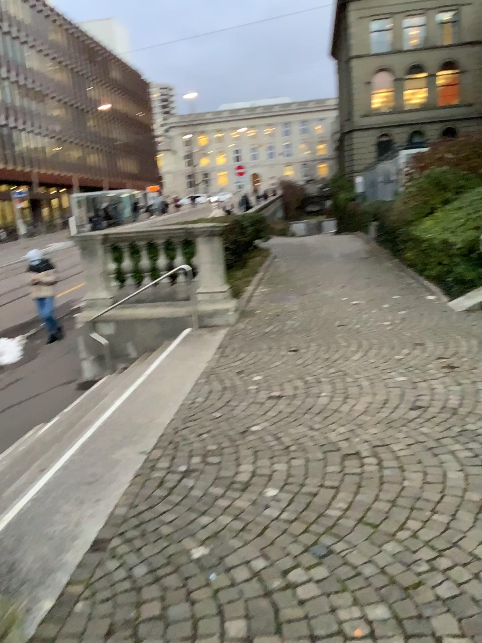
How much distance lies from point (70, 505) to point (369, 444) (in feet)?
6.11

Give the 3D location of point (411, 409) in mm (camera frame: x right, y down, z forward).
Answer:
(1283, 709, 3965)

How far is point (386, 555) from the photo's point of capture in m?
2.34

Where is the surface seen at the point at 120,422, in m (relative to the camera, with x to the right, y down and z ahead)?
(-0.95, 0.86, 4.24)

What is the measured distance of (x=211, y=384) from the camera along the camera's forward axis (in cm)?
486

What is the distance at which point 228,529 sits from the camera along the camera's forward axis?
269 centimetres

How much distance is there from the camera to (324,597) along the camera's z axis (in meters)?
2.13

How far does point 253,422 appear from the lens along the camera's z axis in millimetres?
3984

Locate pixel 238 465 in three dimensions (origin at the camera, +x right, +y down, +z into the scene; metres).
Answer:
(-0.01, 0.95, 3.35)

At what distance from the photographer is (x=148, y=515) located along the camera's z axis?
9.49 feet

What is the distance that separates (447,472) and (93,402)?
3137mm

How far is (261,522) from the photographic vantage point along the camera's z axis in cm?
272

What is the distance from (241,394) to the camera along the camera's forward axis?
4.57 m

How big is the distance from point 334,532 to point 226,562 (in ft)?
1.76

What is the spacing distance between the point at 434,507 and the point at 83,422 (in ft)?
9.40

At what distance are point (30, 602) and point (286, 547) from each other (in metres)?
1.13

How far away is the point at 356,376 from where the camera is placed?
188 inches
